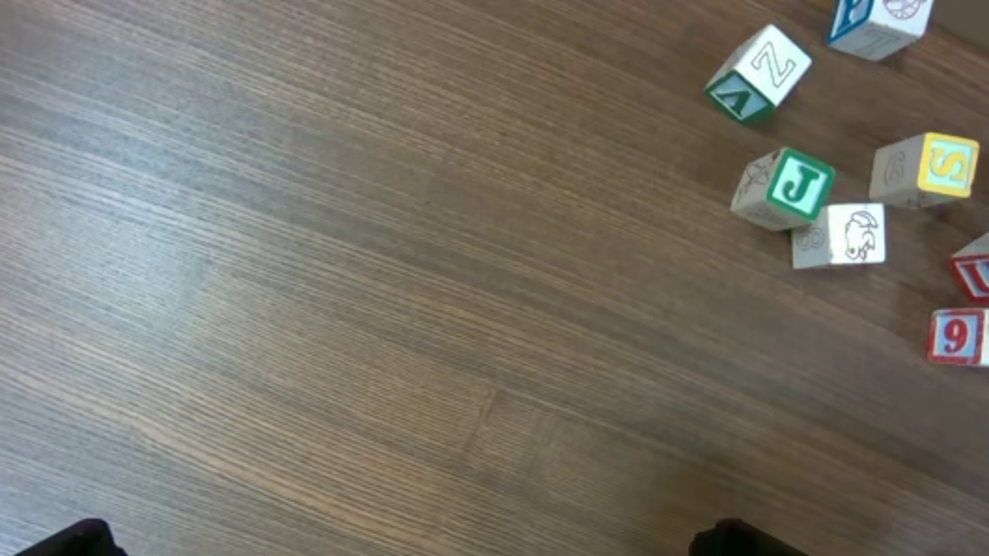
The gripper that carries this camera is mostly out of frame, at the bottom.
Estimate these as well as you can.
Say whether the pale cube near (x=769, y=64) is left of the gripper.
No
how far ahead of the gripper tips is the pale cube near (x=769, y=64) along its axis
Around 26.5 centimetres
